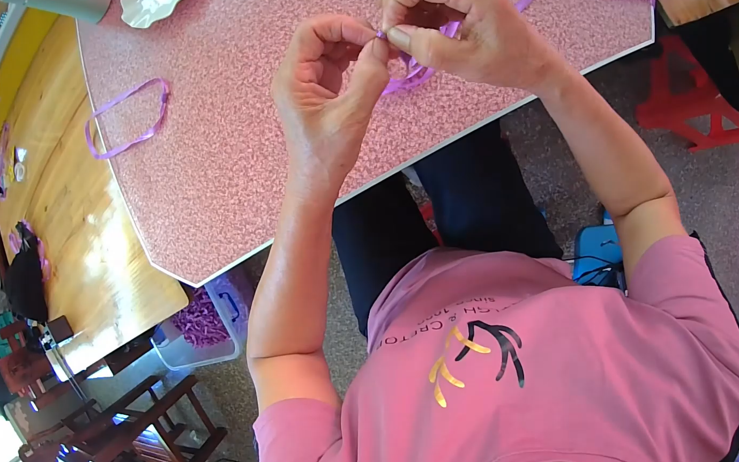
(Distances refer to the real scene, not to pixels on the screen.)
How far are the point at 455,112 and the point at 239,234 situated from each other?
0.289 metres

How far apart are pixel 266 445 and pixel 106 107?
1.796 feet

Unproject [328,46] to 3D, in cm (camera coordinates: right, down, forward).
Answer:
(-2.7, -12.9, 20.3)

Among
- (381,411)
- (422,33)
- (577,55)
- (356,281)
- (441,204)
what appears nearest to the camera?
(422,33)

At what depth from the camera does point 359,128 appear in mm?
198

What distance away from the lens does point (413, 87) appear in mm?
323

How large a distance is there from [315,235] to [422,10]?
197 mm

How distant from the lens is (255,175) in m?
0.369

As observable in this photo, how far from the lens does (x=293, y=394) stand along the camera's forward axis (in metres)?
0.275

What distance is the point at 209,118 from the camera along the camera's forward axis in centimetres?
36.4

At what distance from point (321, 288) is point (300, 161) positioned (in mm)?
141

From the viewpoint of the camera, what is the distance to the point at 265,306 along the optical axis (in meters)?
0.301

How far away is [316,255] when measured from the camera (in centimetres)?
28.5

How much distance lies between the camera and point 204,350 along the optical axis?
45.95 inches

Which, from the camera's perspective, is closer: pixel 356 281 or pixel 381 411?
pixel 381 411

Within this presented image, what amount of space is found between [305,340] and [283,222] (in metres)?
0.132

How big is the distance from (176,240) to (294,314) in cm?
23.4

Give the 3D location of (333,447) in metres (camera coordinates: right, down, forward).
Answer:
(-0.025, 0.166, 0.213)

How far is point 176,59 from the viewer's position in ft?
1.164

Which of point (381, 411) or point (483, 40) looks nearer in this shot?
point (483, 40)

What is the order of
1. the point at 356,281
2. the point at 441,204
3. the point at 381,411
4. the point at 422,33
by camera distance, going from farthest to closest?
the point at 356,281, the point at 441,204, the point at 381,411, the point at 422,33

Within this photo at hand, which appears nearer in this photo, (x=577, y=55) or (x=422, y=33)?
(x=422, y=33)

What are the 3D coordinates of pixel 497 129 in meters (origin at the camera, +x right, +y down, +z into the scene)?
(0.174, -0.136, 0.408)
